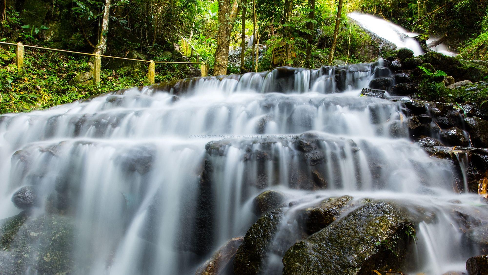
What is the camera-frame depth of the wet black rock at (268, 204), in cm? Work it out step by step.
Edges: (253, 211), (284, 196)
Real size across the view ≈ 39.9 cm
Size in pixels = √((284 - 253)² + (211 - 196)²) = 34 px
Focal length ≈ 270 px
Distance = focal length · real size / size in pixels = 270 · 39.9 / 34 = 316.9 cm
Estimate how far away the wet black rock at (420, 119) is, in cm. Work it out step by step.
Edges: (411, 118), (432, 118)
Real size across the view ≈ 35.6 cm
Size in pixels = 432 - 411 = 21 px
Distance = focal length · real size / size in pixels = 270 · 35.6 / 21 = 457.7 cm
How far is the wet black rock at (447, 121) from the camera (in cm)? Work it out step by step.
Edges: (436, 121), (455, 121)
Real size across the view ≈ 34.1 cm
Size in pixels = 455 - 436 = 19 px
Distance = focal length · real size / size in pixels = 270 · 34.1 / 19 = 484.6 cm
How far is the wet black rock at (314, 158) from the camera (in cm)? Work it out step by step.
Edges: (307, 160), (323, 154)
Real size across the view ≈ 24.9 cm
Size in pixels = √((323 - 307)² + (160 - 154)²) = 17 px
Distance = focal length · real size / size in pixels = 270 · 24.9 / 17 = 395.5 cm
